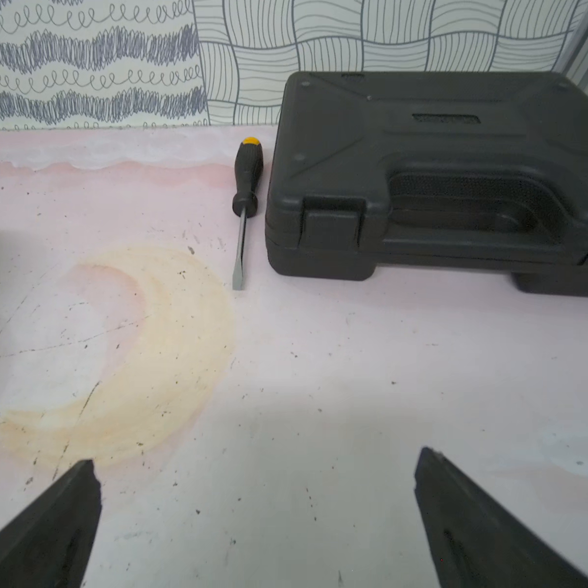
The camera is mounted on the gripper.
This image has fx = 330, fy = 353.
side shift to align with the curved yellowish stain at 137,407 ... left: 2.6 in
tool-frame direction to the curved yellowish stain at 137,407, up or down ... down
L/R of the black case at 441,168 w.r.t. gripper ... right
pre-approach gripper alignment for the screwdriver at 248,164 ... left: 0.3 in, up: 2.0 in
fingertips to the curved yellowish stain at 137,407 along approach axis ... 2.7 in
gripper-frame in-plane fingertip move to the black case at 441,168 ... right: 4.2 in, up: 2.4 in
